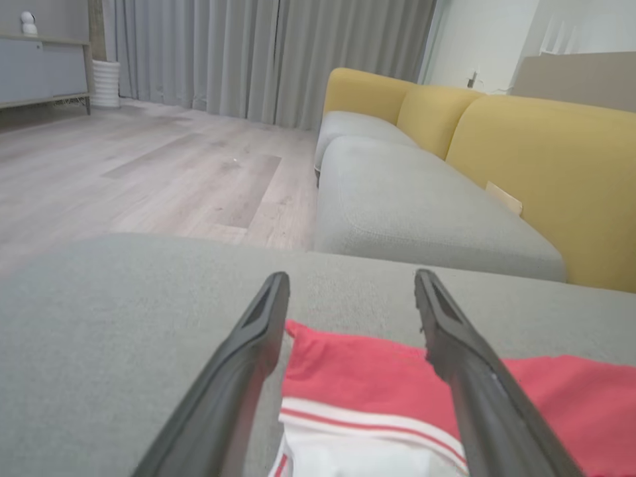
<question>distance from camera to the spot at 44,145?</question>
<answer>around 1.82 m</answer>
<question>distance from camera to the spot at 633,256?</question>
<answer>around 0.60 m</answer>
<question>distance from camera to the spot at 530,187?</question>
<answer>around 0.93 m</answer>
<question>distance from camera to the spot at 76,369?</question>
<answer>around 0.24 m</answer>
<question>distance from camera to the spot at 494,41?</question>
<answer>around 1.90 m</answer>
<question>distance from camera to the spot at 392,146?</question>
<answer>around 1.45 m</answer>
